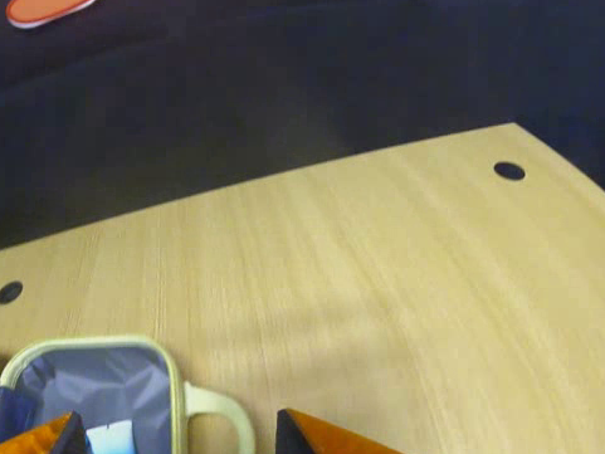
suitcase (x, y): x=15, y=413
table position in the image: x=429, y=315
camera-to-point at x=279, y=286 distance: 48.4 centimetres.
